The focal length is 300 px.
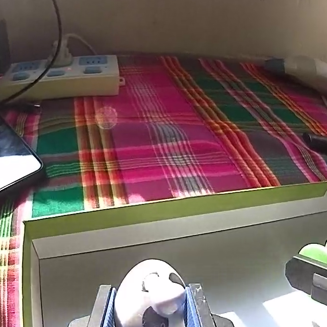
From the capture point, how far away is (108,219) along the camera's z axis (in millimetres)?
152

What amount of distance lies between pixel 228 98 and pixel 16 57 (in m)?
0.310

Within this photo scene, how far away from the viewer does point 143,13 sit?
417mm

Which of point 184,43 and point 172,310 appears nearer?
point 172,310

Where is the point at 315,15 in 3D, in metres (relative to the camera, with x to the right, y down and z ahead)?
(0.283, -0.292, 0.460)

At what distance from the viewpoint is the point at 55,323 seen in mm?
126

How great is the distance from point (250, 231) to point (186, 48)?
0.366 metres

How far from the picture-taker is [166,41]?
45.4 cm

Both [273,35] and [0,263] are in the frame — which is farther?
[273,35]

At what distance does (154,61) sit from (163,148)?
22.8 centimetres

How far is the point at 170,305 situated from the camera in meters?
0.101

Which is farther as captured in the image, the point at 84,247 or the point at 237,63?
the point at 237,63

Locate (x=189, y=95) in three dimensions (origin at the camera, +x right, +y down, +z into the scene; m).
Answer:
(0.031, -0.081, 0.348)

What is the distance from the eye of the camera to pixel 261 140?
0.938ft

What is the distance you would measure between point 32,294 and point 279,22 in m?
0.539

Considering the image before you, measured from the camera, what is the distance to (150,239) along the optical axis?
171 millimetres

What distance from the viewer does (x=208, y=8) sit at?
43.0 cm
